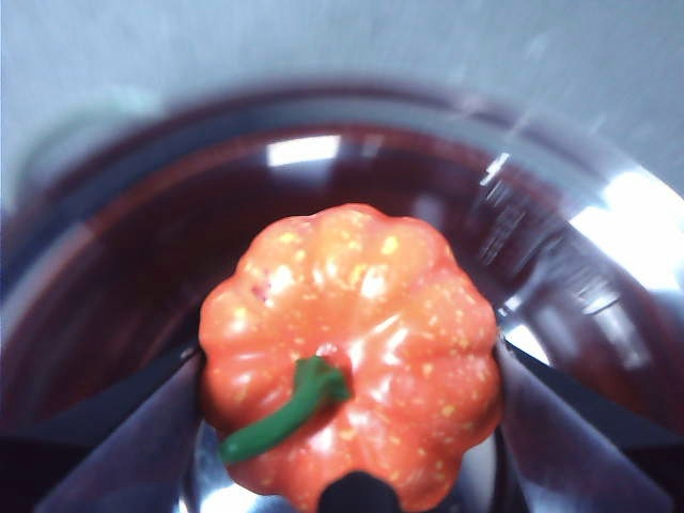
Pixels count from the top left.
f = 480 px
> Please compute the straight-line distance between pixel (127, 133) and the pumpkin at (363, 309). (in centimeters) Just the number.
11.8
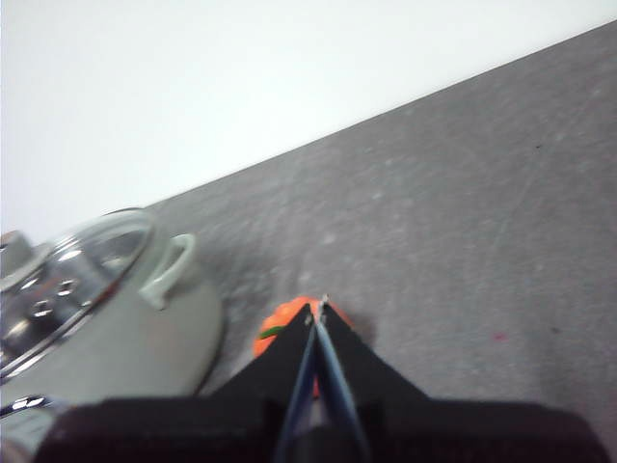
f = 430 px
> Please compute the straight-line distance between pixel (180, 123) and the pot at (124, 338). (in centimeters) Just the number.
57.9
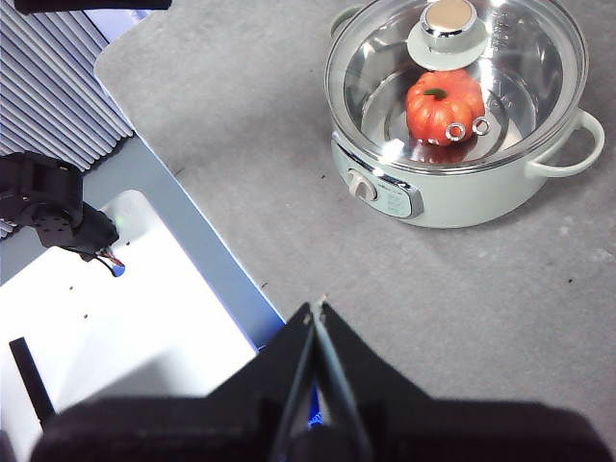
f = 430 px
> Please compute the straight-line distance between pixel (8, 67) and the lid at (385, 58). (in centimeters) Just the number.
106.4
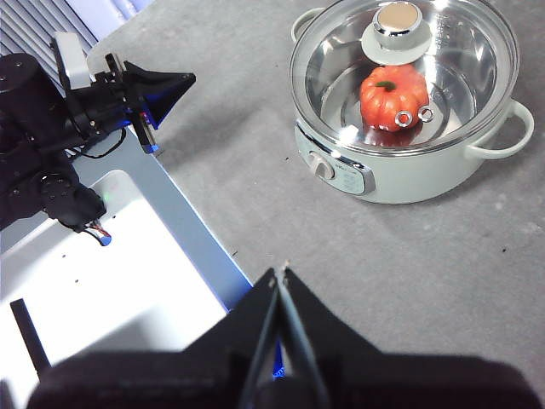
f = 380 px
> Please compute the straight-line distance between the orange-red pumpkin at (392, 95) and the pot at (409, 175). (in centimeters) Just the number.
9.9
